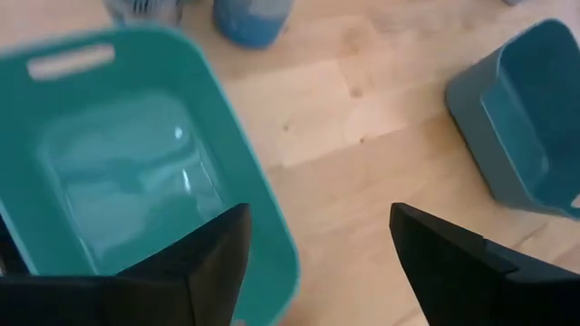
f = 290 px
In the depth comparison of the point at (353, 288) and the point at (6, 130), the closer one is the point at (6, 130).
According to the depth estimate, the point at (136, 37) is 188 mm from the camera.
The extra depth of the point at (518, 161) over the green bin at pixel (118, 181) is 158 mm.
